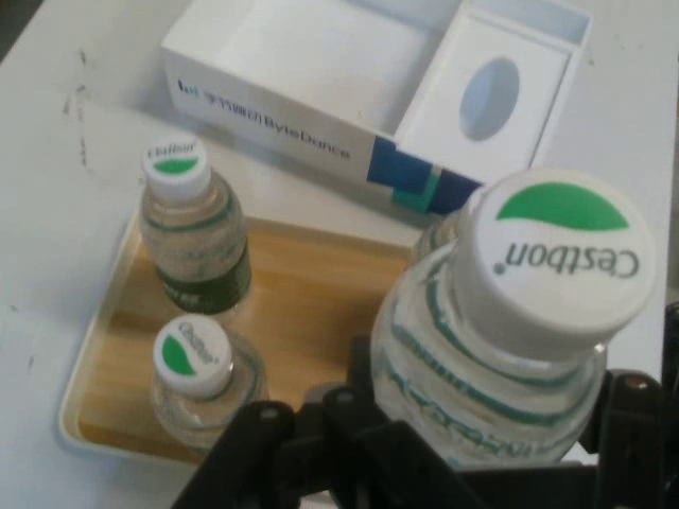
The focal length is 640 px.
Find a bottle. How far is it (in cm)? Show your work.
Location: (192, 223)
Edge pixels: (144, 241), (240, 209)
Size in pixels = sqrt((240 - 144)^2 + (241 - 209)^2) = 101 px
Physical size: about 5.6 cm
Depth = focal length * physical size / size in pixels = 640 * 5.6 / 101 = 35.5 cm
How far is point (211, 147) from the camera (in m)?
0.547
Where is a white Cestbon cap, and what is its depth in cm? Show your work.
Location: (192, 349)
Edge pixels: (192, 315), (192, 397)
Size in pixels = 397 - 315 = 82 px
Physical size: about 3.5 cm
Depth = focal length * physical size / size in pixels = 640 * 3.5 / 82 = 27.3 cm
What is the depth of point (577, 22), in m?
0.556
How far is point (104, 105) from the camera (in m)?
0.556
